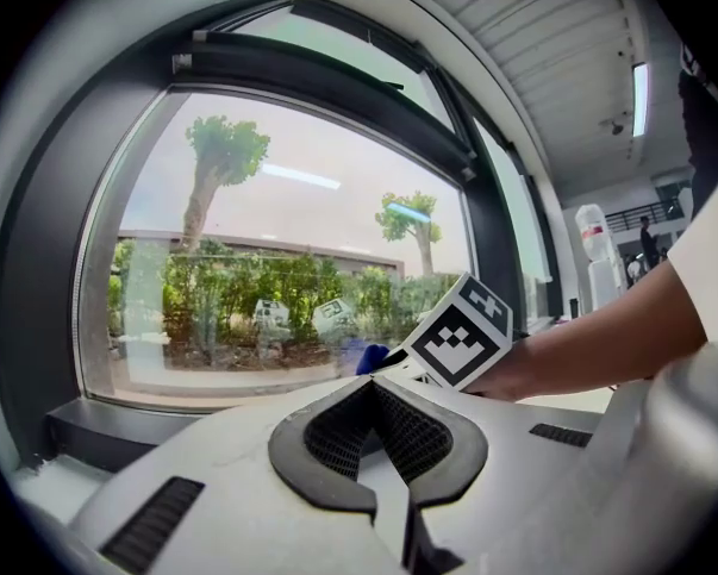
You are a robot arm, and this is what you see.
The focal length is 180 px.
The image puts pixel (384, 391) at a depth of 90 mm.
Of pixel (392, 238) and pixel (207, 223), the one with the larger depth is pixel (392, 238).
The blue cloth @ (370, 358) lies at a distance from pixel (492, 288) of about 467 mm.
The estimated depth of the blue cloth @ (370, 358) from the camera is 235 mm.
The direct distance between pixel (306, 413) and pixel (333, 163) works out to 426 mm.
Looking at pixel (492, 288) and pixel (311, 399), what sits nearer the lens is pixel (311, 399).
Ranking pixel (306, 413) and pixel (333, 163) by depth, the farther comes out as pixel (333, 163).
